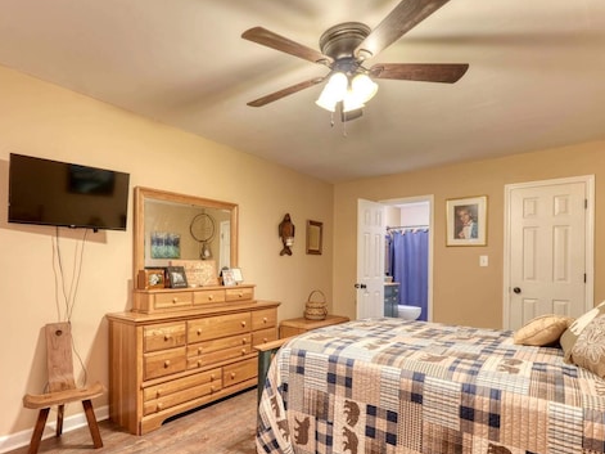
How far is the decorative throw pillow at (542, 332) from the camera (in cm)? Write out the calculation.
Opposite edges: (514, 332), (568, 328)
Real size: about 30.9 cm
Apparent size = sqrt((568 - 514)^2 + (332 - 328)^2) = 54 px
Focal length: about 360 px
Depth = focal length * real size / apparent size = 360 * 30.9 / 54 = 206.0 cm
